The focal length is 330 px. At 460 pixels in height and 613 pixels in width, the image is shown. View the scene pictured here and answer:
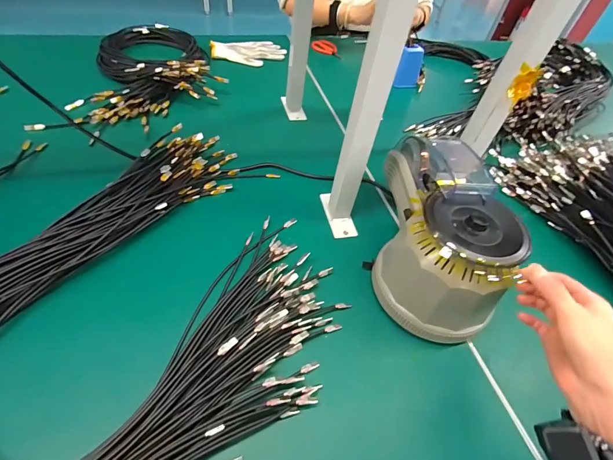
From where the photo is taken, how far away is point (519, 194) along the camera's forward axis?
0.649 meters

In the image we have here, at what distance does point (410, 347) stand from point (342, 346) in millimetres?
85

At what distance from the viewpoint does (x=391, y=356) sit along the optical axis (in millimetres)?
417

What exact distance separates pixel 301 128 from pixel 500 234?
1.597ft

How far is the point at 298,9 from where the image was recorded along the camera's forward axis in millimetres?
615

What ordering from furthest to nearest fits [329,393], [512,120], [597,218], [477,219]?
[512,120]
[597,218]
[329,393]
[477,219]

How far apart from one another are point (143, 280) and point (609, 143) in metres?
0.904

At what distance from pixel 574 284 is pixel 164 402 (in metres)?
0.413

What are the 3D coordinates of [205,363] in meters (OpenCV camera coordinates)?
(-0.108, 0.144, 0.357)

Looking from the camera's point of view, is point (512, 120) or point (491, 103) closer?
point (491, 103)

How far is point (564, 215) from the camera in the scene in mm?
588

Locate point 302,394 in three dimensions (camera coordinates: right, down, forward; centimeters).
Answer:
(-0.5, 17.9, 36.1)

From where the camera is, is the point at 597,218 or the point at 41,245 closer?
the point at 41,245

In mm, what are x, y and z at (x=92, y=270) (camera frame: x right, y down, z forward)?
(-287, 54, 446)

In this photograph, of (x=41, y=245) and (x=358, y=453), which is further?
(x=41, y=245)

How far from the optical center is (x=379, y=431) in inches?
15.13

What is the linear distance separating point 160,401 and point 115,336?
7.33 inches

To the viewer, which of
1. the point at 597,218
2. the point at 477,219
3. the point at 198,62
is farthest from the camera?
the point at 198,62

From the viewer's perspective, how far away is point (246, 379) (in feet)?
1.193

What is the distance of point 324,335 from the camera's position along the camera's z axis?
0.419 m

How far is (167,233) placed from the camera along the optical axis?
519 millimetres

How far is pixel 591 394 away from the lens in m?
0.264

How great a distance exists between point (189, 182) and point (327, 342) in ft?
1.100
